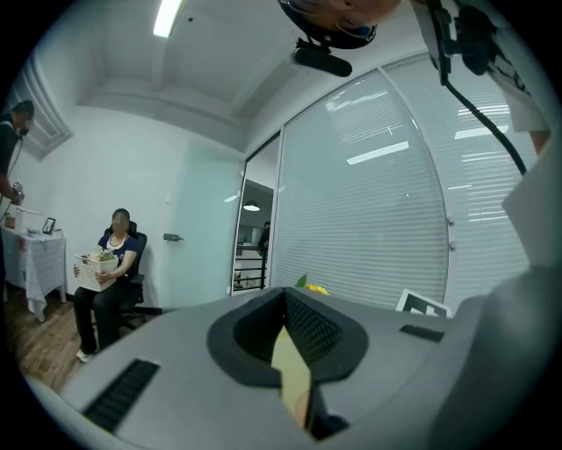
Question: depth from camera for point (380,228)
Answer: 50.9 centimeters.

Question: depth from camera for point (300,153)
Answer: 96.3 centimeters.

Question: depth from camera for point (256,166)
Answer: 204.9 centimeters.

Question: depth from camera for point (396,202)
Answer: 46.6 centimeters.

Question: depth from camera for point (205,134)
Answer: 146.5 centimeters.

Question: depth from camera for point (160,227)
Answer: 114.6 centimeters.

